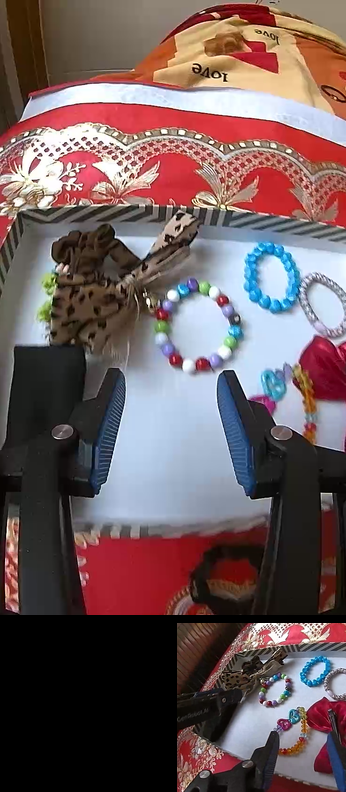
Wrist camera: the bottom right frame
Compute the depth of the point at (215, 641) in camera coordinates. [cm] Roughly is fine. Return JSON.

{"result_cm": 59}

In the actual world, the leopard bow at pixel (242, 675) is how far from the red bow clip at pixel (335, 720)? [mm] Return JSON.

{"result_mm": 198}

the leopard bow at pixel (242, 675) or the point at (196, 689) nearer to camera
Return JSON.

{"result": "leopard bow at pixel (242, 675)"}

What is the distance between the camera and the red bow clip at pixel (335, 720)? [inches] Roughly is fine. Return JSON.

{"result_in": 7}

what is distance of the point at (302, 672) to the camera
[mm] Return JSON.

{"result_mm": 264}

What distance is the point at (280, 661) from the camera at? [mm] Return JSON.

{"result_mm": 291}

